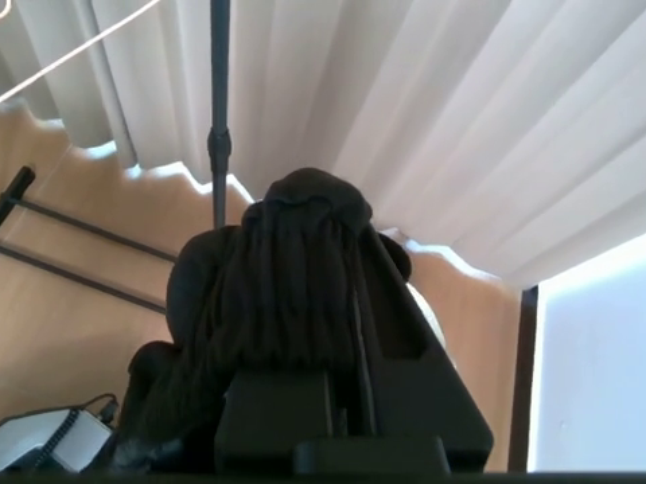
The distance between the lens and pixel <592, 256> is 51.4 inches.
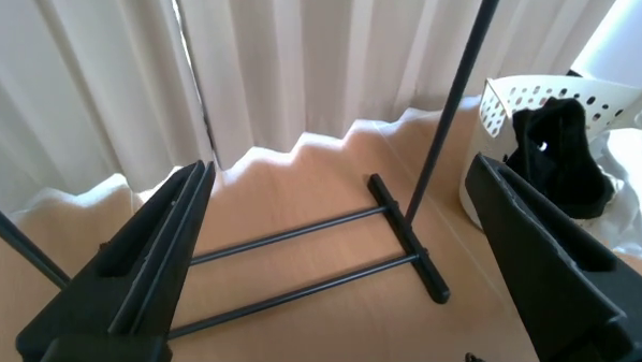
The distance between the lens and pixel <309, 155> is 46.5 inches.
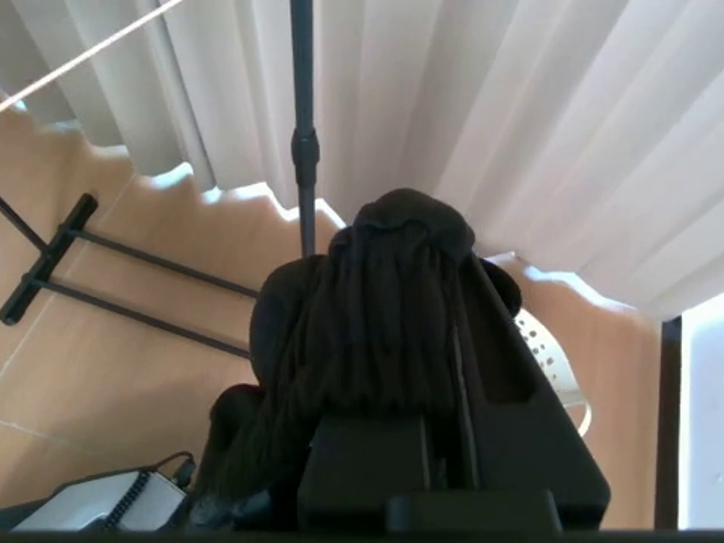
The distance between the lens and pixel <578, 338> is 56.6 inches.
